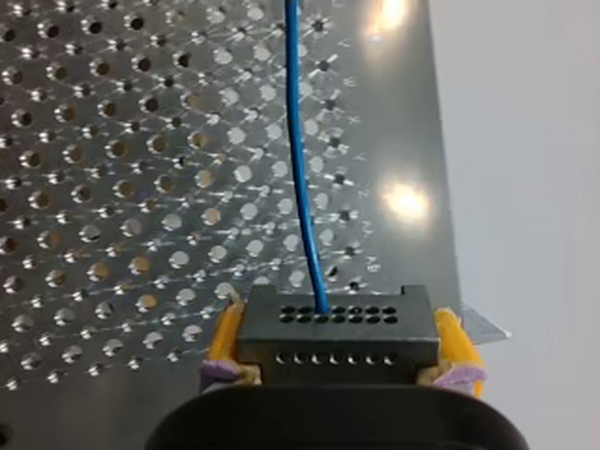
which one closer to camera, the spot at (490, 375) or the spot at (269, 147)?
the spot at (269, 147)
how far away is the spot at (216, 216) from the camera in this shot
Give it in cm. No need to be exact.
30 cm
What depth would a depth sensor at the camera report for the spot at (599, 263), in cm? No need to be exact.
35 cm
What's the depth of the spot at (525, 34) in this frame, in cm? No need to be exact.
33 cm
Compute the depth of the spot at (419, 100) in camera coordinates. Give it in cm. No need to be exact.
31 cm
